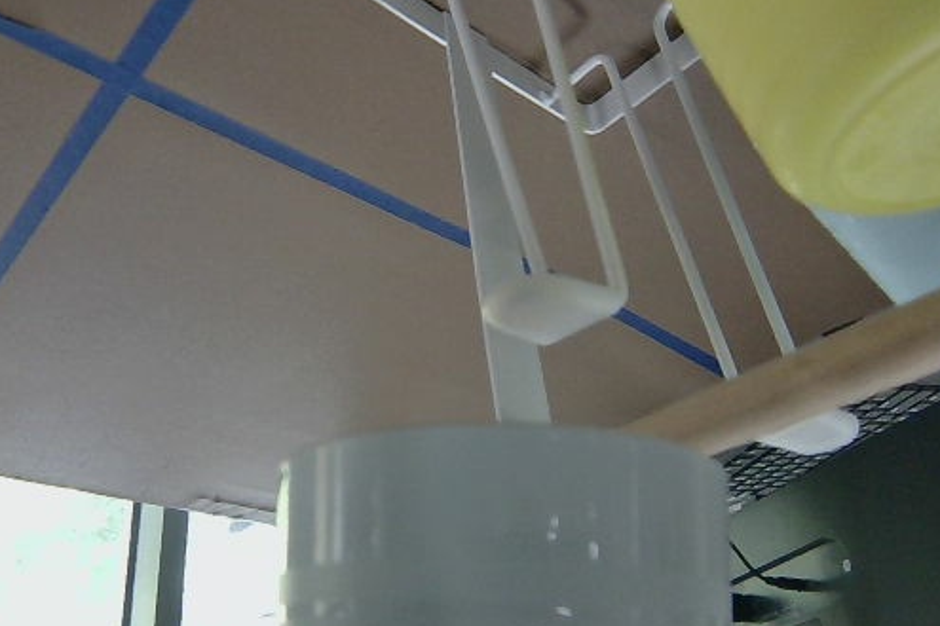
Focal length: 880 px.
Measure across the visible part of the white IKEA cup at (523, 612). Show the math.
Physical size ≈ 5.7 cm
Endpoints: (282, 612), (730, 612)
Size in the image = 730 - 282 = 448 px
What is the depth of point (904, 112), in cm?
11.6
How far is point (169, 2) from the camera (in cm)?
28.7
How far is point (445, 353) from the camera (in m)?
0.50
